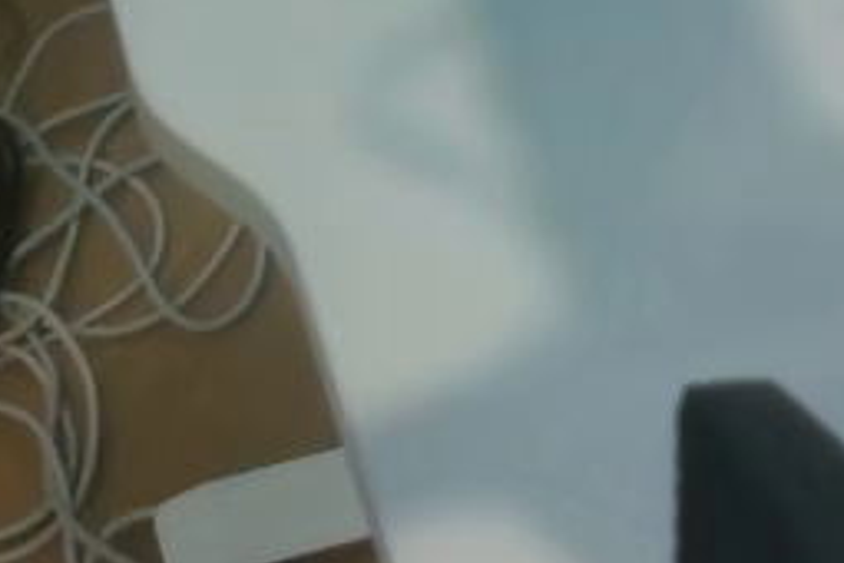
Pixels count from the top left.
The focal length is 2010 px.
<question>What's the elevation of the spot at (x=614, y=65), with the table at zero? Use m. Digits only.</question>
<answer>0.000</answer>
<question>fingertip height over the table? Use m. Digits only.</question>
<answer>0.273</answer>
